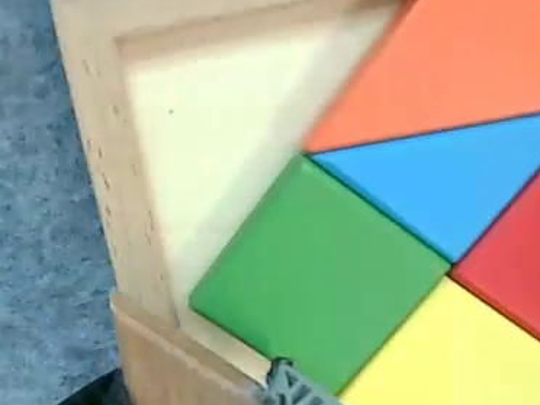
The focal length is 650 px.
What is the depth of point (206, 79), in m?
0.116
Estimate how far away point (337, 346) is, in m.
0.125
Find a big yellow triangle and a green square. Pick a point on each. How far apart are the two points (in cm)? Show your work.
Big yellow triangle: at (472, 401), depth ≈ 12.8 cm
Green square: at (317, 276), depth ≈ 12.1 cm
Gap across the image ≈ 4.0 cm
Depth gap = 12.8 − 12.1 = 0.7 cm
Straight-line distance = √(gap across the image² + depth gap²) = √(4.0² + 0.7²) = 4.1 cm
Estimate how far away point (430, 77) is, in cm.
10.8
